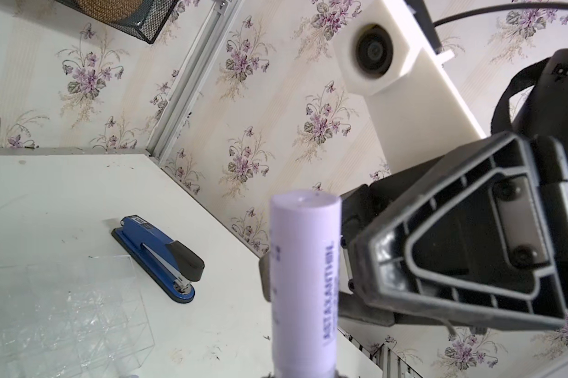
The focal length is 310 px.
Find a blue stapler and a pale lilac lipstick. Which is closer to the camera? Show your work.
Blue stapler: at (162, 258), depth ≈ 46.0 cm
Pale lilac lipstick: at (302, 279), depth ≈ 6.8 cm
Comparison: 6.8 < 46.0
Closer: pale lilac lipstick
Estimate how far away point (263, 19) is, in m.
0.704
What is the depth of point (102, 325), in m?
0.360
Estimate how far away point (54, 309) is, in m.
0.343
